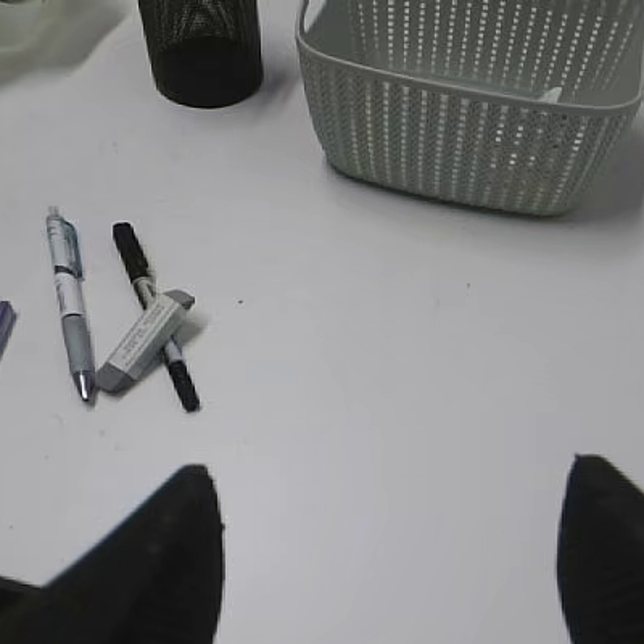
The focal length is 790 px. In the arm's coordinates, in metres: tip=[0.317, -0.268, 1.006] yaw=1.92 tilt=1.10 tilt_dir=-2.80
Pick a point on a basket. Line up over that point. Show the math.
Basket: at (477, 103)
Where the gripper would land: below the picture
Gap right in the picture ≈ 0.051 m
Gap up in the picture ≈ 0.311 m
Picture right, in the arm's axes = (cos(yaw), sin(yaw)) = (cos(1.92), sin(1.92)) = (-0.342, 0.940)
Picture up, in the arm's axes = (-sin(yaw), cos(yaw)) = (-0.940, -0.342)
Move = gap right · picture right + gap up · picture up = 0.051 · (-0.342, 0.940) + 0.311 · (-0.940, -0.342) = (-0.310, -0.058) m
New position = tip + move = (0.317, -0.268) + (-0.310, -0.058) = (0.007, -0.326) m
Distance to move = √((-0.310)² + (-0.058)²) = 0.315 m
Lined up already (within 0.02 m)? 0.315 ≥ 0.02, so no
